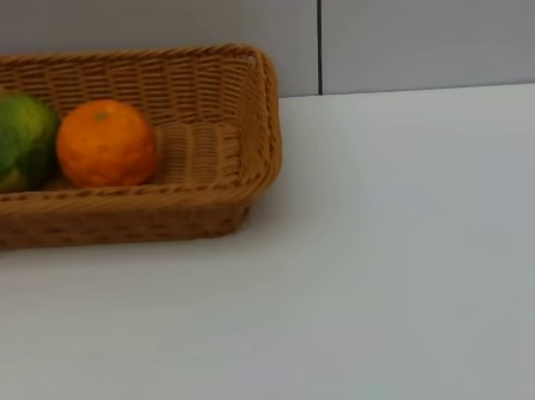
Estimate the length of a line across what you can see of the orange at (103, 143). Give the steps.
True size: about 7.2 cm
Opposite edges: (56, 143), (156, 143)
Size in pixels = 156 - 56 = 100 px
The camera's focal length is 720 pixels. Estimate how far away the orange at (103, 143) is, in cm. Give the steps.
Depth = focal length * true size / size in pixels = 720 * 7.2 / 100 = 51.8 cm
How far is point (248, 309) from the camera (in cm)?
49.8
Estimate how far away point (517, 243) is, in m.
0.532
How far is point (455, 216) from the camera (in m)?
0.555
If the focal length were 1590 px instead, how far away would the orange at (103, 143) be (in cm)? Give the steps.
Depth = focal length * true size / size in pixels = 1590 * 7.2 / 100 = 114.5 cm
